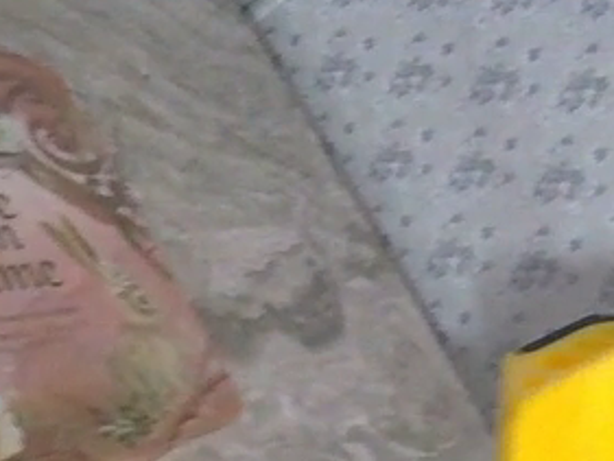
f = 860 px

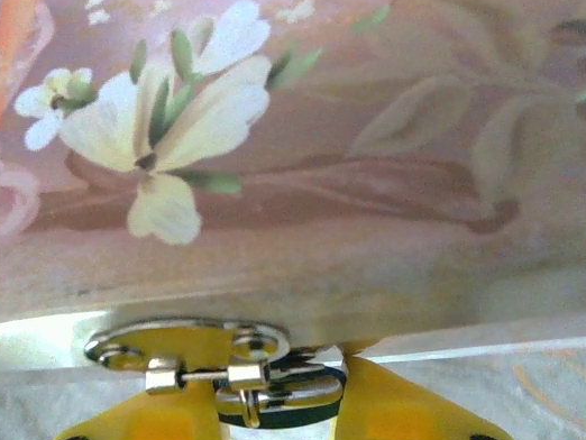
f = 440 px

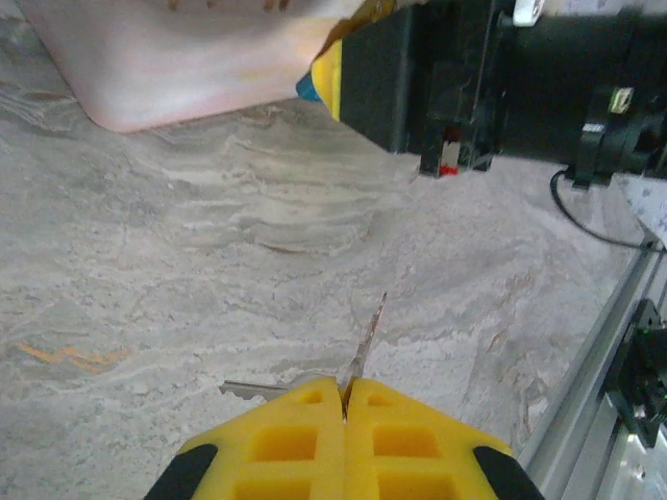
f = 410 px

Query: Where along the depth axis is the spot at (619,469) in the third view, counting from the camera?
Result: 330 mm
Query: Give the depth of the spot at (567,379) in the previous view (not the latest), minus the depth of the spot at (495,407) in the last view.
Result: -108 mm
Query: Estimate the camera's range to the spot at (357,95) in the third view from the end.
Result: 883 mm
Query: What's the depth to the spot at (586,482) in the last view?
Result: 297 mm
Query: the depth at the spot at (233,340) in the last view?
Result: 174 mm
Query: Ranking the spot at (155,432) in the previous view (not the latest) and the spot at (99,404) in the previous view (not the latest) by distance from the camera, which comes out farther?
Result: the spot at (99,404) in the previous view (not the latest)
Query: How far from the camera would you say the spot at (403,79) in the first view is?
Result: 859 mm
